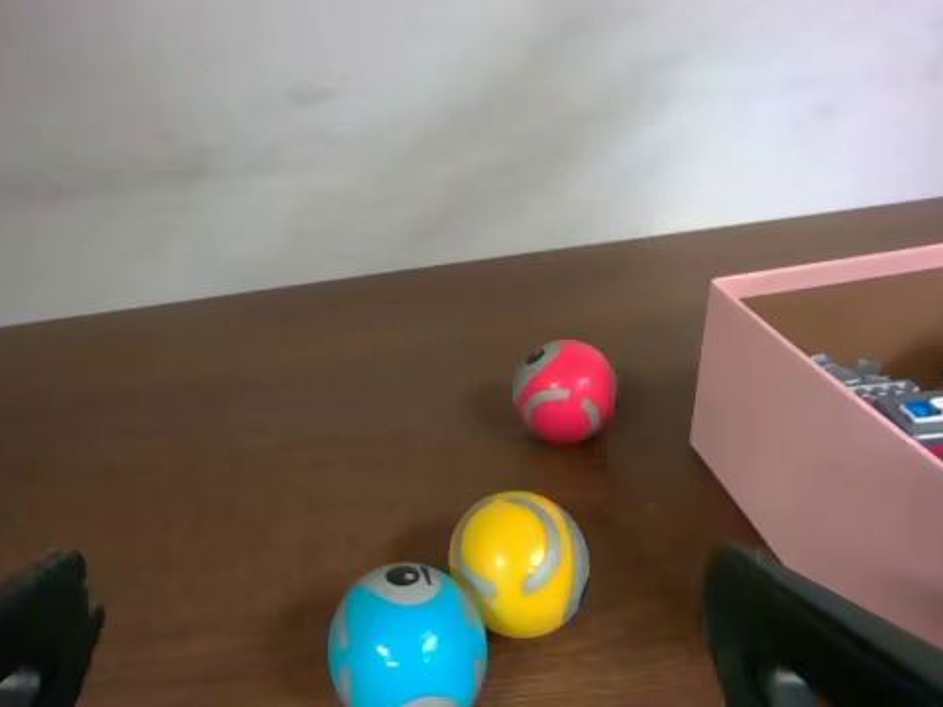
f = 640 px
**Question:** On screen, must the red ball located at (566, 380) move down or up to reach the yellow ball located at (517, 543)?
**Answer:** down

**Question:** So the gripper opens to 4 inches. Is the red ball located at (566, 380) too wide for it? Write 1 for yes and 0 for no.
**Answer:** 0

